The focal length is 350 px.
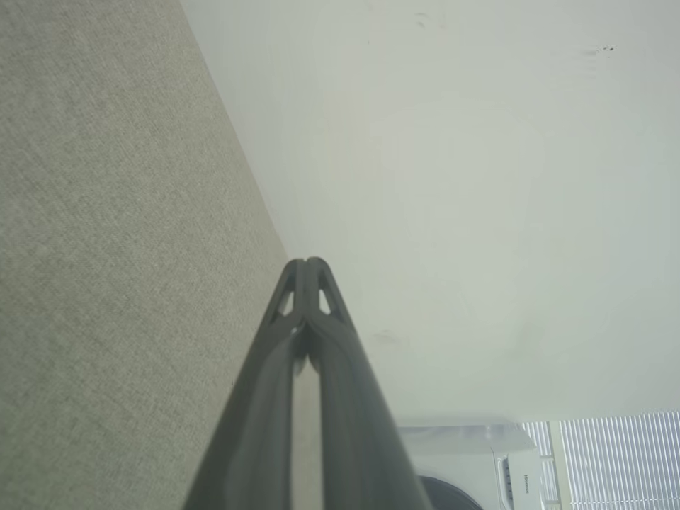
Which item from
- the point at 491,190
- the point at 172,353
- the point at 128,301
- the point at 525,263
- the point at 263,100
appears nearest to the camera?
the point at 128,301

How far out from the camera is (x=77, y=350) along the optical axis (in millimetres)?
153

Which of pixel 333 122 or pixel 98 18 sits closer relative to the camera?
pixel 98 18

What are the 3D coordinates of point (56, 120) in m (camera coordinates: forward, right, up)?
(0.155, -0.137, 0.065)

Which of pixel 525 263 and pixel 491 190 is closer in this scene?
pixel 491 190

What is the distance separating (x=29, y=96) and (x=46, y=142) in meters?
0.021

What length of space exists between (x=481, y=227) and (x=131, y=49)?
65.1 centimetres

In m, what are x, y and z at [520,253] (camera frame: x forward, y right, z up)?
(0.746, 0.378, 0.003)

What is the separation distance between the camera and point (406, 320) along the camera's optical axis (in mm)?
888

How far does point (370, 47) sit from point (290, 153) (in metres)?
0.215

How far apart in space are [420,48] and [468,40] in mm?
69

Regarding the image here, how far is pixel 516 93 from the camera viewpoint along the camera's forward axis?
548 millimetres

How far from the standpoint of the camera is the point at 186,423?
218 mm

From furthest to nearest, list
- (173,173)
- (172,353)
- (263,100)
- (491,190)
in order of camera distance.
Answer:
(491,190)
(263,100)
(173,173)
(172,353)

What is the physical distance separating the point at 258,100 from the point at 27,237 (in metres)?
0.492

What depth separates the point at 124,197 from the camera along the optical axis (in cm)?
19.2

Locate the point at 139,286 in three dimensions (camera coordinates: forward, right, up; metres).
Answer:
(0.194, -0.115, -0.018)

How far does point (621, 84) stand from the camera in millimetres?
533

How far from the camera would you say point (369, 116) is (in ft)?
1.883

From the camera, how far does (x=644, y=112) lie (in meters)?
0.559

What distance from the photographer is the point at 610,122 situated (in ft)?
1.870

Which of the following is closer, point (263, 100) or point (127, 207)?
point (127, 207)

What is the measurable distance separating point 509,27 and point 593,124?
22.3 cm
